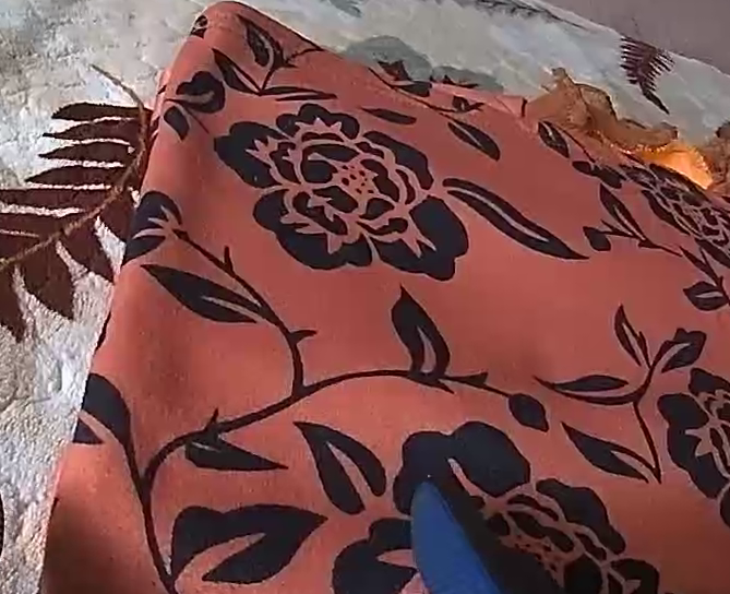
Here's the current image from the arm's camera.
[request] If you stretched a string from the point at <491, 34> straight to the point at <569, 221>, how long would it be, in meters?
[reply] 0.249 meters
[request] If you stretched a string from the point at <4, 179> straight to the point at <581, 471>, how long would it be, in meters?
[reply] 0.195 meters
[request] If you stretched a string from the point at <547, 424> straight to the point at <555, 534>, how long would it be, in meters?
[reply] 0.031 meters
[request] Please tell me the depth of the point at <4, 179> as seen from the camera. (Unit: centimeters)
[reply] 19.7 centimeters
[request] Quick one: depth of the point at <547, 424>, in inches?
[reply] 6.5 inches
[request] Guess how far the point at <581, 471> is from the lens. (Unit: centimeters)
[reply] 15.8 centimeters
